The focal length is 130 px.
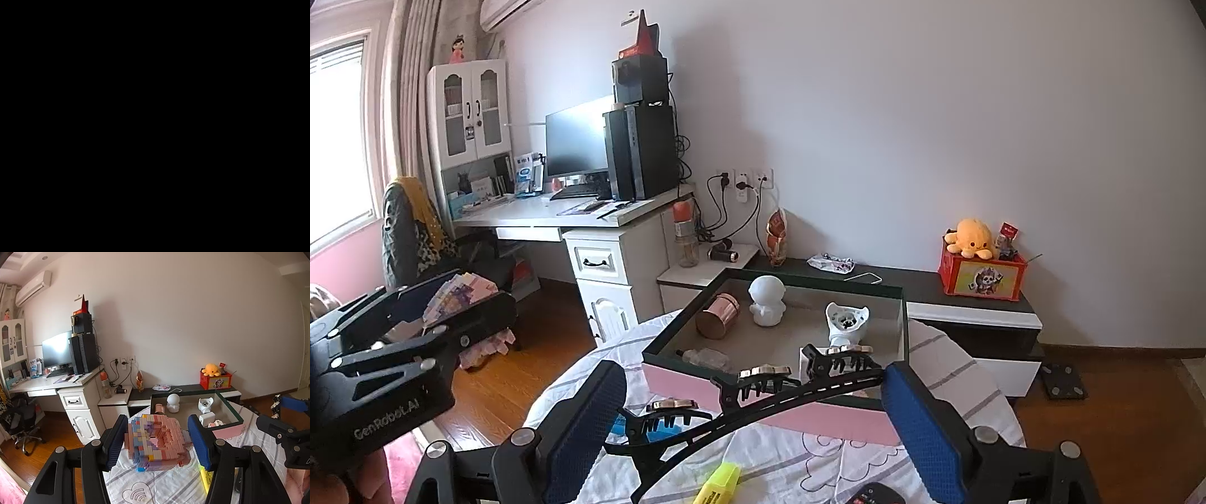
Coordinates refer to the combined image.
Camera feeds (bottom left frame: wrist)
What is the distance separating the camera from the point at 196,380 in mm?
1501

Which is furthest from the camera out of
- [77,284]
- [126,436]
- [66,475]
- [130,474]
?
[77,284]

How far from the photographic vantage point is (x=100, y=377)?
1161 mm

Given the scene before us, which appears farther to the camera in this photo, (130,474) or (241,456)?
(130,474)

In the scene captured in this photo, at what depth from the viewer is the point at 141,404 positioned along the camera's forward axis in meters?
1.182

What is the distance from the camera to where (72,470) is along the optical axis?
2.09 inches

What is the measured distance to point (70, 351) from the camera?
39.86 inches

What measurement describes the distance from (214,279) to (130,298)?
1043mm

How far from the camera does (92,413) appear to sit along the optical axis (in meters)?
1.037

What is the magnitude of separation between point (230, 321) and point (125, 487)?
5.673 feet

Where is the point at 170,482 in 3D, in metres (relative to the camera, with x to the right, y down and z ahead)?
(0.034, 0.229, 0.217)

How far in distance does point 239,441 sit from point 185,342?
121.7 cm

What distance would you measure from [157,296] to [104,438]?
1457mm

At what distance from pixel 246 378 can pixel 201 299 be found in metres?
1.209

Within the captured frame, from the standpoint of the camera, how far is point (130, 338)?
133.6 cm

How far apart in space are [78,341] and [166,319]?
899 millimetres

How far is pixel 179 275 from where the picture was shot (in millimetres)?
1122

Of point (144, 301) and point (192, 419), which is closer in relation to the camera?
point (192, 419)

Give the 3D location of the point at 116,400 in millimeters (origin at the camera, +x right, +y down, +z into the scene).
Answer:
(-373, 215, 1192)

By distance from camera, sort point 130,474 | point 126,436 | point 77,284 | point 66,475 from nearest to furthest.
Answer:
point 66,475
point 126,436
point 130,474
point 77,284

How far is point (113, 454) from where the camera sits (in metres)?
0.068

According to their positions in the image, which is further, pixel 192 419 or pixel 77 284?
pixel 77 284

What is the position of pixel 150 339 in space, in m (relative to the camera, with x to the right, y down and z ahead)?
(-0.049, -0.405, 1.347)
